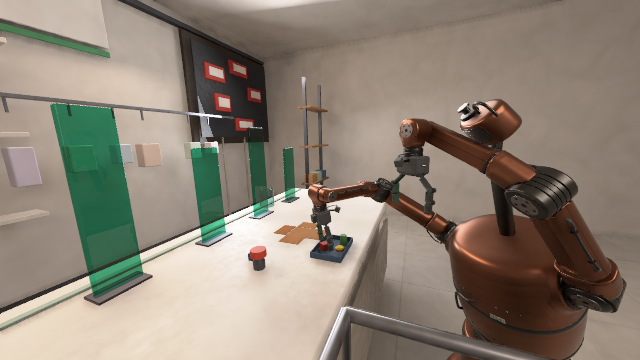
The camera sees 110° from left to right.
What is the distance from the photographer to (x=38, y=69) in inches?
73.08

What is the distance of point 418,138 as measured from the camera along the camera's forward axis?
2.379 feet

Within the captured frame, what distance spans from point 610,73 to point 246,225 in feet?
14.926

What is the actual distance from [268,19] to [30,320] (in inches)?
140.04

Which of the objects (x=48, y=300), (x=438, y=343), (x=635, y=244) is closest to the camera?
(x=438, y=343)

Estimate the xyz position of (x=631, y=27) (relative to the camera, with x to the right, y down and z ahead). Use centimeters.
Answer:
(365.3, -178.8, 267.5)

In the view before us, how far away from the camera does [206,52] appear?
10.361 ft

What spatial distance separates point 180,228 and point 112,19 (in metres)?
2.398

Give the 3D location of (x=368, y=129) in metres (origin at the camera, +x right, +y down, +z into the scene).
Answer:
(0.853, -0.888, 4.010)

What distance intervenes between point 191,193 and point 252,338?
119.02 inches

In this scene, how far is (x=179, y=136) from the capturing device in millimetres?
2993

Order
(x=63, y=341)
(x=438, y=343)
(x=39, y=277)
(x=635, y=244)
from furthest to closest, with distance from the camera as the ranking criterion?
(x=635, y=244)
(x=39, y=277)
(x=63, y=341)
(x=438, y=343)

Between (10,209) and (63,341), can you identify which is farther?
(10,209)

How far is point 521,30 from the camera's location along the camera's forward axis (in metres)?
3.039

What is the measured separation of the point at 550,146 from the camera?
313.2 cm

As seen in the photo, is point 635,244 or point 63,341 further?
point 635,244

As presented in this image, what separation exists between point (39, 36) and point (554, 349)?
3.636 metres

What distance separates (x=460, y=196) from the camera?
11.976ft

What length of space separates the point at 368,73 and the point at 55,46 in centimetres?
367.4

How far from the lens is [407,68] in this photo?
3619 mm

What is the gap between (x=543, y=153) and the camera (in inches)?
124.90

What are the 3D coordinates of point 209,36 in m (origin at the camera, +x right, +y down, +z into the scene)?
(-1.580, -2.052, 3.263)

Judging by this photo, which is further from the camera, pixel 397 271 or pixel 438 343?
pixel 397 271
